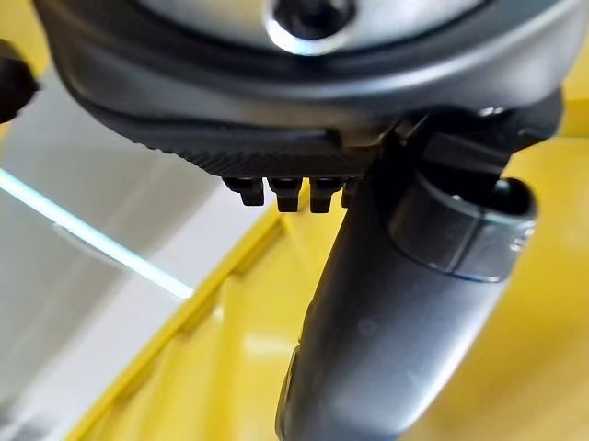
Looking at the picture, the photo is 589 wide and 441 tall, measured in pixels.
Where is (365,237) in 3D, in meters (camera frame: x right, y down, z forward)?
(0.013, 0.001, 0.061)

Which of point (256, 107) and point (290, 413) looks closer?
point (256, 107)

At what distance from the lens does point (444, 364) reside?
66 millimetres

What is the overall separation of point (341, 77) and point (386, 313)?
0.049 metres

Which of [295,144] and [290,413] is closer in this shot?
[295,144]

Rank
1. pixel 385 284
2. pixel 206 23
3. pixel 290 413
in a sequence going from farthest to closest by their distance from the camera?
1. pixel 290 413
2. pixel 385 284
3. pixel 206 23

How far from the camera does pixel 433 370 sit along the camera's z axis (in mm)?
66

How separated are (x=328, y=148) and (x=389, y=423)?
0.247 feet

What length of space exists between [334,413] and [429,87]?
0.275ft

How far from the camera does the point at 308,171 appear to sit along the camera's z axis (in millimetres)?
86

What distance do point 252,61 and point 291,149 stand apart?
22 mm

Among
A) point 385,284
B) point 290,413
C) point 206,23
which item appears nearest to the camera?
point 206,23

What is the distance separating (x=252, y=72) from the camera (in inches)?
1.76

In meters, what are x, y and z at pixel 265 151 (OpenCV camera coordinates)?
(-0.010, -0.019, 0.066)

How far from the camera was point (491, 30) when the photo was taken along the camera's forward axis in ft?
0.132

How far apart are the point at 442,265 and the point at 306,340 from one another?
4.6cm

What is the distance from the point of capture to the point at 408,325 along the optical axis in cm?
6.3

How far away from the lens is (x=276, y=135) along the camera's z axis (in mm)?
59

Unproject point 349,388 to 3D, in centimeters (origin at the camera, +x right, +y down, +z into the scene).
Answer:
(1.1, 4.2, 7.4)

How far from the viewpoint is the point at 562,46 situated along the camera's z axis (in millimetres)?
44

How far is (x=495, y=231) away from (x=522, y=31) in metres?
0.032

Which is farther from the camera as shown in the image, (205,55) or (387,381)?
(387,381)

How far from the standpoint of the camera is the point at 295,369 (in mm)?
87
